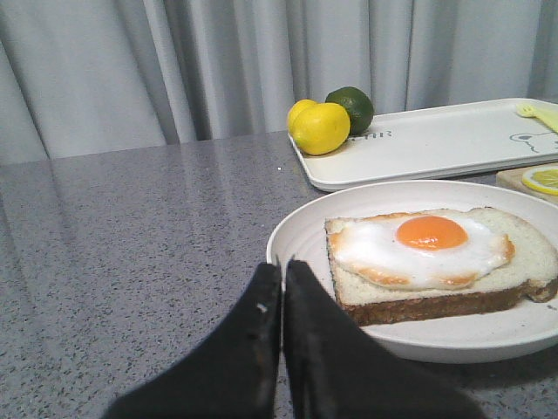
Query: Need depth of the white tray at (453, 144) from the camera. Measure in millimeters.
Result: Approximately 518 mm.
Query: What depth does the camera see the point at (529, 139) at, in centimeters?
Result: Approximately 50.1 cm.
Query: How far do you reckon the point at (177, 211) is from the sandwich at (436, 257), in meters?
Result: Approximately 0.265 m.
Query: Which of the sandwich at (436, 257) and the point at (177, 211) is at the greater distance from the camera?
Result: The point at (177, 211).
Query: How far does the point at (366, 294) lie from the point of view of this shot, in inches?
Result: Approximately 9.3 in.
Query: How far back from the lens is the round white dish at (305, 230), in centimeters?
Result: Approximately 32.5 cm.
